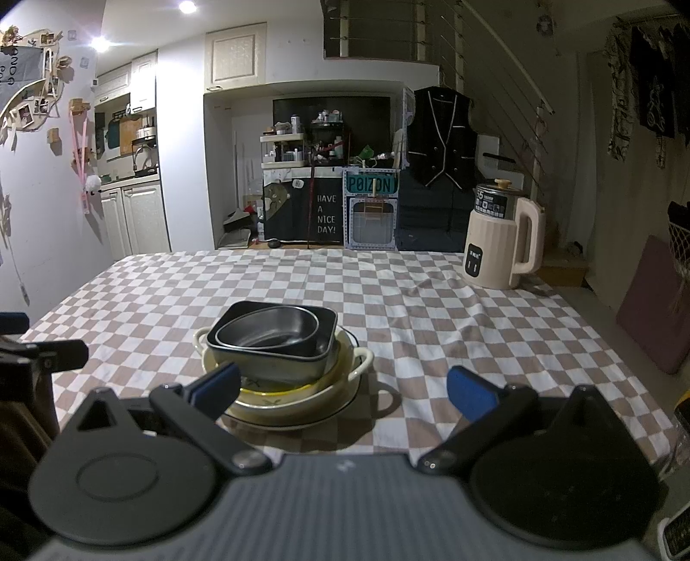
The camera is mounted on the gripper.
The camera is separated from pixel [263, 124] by 230.7 centimetres.
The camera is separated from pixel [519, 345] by 44.7 centimetres.
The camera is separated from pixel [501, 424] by 6.7 centimetres.
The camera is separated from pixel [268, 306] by 37.5 centimetres.
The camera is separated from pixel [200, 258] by 79.4 centimetres.
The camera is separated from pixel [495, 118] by 183.5 centimetres.
